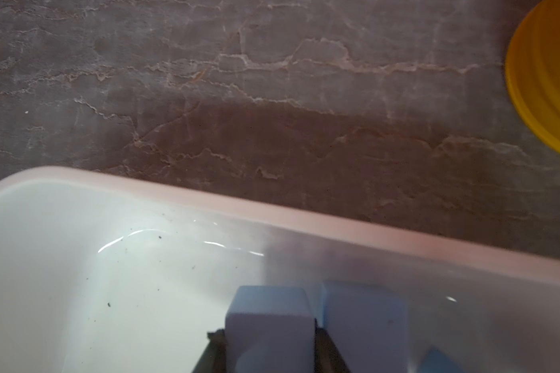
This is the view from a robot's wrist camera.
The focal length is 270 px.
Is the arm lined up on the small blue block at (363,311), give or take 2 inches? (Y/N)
Y
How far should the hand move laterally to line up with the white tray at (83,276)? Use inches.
For the white tray: 4.0 inches left.
